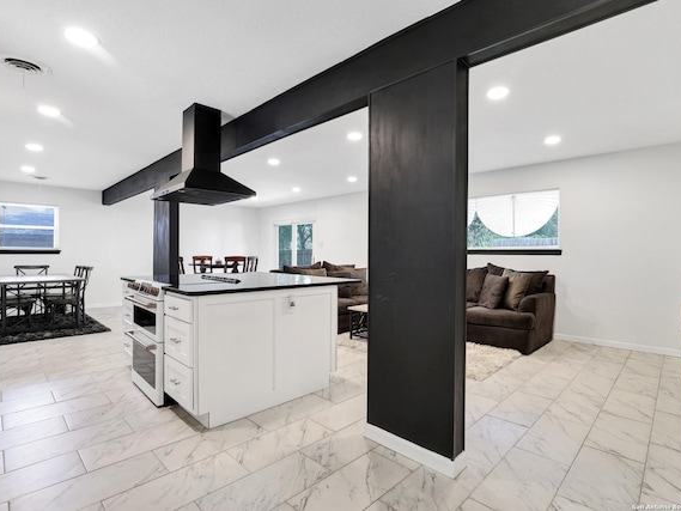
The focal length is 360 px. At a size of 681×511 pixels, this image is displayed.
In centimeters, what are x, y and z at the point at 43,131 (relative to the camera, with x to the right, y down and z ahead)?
(-315, -132, 394)

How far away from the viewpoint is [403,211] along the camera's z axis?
2.05 metres

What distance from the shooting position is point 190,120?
127 inches

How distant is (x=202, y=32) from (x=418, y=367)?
227 cm

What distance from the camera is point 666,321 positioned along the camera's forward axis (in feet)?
13.1

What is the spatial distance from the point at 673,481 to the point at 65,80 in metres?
4.54

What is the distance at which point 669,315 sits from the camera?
3976 mm

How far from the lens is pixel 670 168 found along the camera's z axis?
13.0 feet

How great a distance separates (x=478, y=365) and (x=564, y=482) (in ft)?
6.12

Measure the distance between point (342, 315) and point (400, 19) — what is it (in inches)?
153

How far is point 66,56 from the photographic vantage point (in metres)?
2.40

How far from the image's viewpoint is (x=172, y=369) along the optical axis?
2.57m

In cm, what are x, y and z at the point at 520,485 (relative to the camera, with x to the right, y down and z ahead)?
(89, 114, 177)

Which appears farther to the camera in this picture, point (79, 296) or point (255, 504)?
point (79, 296)

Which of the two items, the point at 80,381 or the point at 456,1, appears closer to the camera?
the point at 456,1

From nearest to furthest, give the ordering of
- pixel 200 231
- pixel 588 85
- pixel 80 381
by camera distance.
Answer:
pixel 588 85, pixel 80 381, pixel 200 231

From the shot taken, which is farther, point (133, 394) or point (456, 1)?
point (133, 394)

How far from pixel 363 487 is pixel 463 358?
807mm

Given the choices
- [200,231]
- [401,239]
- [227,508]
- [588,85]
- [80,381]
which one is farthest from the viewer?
[200,231]

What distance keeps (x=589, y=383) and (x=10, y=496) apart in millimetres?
4015

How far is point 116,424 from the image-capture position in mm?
2454

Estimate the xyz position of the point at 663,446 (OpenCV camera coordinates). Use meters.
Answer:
(1.92, 1.14, 2.10)

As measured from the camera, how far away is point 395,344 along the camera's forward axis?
2087 millimetres
